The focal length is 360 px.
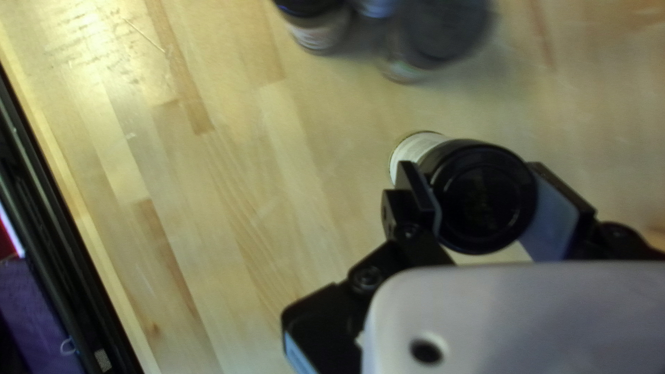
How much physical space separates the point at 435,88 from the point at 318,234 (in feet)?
0.500

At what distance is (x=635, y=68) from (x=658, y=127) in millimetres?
51

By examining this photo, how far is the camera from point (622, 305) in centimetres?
7.6

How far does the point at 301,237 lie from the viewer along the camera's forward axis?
0.311 metres

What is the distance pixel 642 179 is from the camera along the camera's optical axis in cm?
29.3

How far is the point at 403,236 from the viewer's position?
123mm

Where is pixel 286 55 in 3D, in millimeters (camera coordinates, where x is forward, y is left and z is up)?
(283, 30, 98)

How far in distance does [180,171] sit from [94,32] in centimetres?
12.5

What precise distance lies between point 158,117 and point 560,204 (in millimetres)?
281

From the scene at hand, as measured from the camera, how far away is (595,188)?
0.295 meters

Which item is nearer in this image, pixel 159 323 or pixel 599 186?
pixel 599 186

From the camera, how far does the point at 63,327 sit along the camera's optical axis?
1.051 ft

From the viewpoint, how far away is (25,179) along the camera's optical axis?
0.998 feet

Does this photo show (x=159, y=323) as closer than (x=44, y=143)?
No

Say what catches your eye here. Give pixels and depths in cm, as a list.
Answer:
- tilted spice jar (478, 197): 14.1 cm

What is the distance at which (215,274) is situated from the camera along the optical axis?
1.048 ft

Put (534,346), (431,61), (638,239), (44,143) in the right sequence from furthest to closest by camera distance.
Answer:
1. (44,143)
2. (431,61)
3. (638,239)
4. (534,346)

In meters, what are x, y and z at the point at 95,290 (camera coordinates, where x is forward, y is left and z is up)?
(0.326, 0.206, -0.098)
